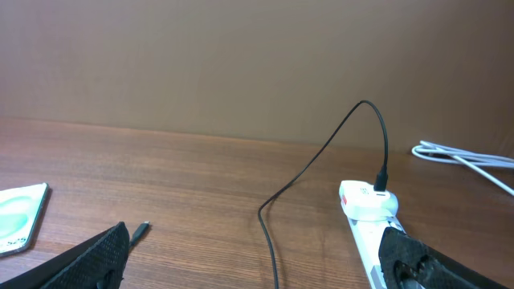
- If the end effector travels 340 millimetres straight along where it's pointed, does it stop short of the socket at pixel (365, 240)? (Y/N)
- N.
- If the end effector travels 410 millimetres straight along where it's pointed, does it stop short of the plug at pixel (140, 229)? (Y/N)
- N.
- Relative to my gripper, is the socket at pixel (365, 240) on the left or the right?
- Right.
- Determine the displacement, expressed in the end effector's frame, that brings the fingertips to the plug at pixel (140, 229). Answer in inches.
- Left: 6.0 inches, down: 6.8 inches and forward: 7.5 inches.
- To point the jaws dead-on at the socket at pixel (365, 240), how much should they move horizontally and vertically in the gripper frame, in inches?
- Right: 5.3 inches and down: 6.7 inches.
